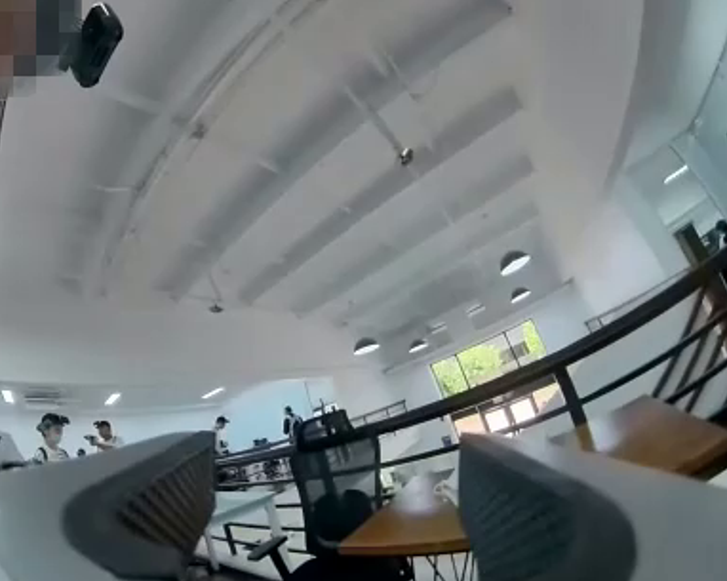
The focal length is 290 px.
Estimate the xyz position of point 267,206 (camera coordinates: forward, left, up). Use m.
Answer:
(3.087, 1.090, 0.968)

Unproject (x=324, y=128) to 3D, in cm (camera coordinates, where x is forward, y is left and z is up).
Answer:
(272.0, 37.9, 168.3)

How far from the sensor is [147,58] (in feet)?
4.40

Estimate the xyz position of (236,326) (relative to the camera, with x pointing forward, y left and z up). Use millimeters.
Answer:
(4735, 2231, -646)

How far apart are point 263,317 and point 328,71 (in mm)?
4316

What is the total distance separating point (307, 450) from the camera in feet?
4.50

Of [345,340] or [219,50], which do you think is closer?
[219,50]

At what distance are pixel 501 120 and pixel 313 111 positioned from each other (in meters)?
2.41

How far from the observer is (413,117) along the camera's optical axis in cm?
298.0

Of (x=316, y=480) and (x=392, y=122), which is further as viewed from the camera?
(x=392, y=122)

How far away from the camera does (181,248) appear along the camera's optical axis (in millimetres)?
3269

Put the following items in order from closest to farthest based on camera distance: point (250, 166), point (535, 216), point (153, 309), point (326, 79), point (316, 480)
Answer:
point (316, 480) < point (326, 79) < point (250, 166) < point (153, 309) < point (535, 216)

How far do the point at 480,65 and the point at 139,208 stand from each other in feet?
12.44

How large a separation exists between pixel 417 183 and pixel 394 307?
3.53 metres

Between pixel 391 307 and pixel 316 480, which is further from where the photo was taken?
pixel 391 307

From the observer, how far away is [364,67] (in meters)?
2.25

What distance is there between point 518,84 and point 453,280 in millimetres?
4367

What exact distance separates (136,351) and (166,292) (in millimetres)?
1079

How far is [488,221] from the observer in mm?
5298

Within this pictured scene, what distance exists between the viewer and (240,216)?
3261 millimetres

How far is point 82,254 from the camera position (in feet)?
7.75

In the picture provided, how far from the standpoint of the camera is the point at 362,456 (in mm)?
1294

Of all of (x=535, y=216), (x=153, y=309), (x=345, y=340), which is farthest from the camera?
(x=345, y=340)
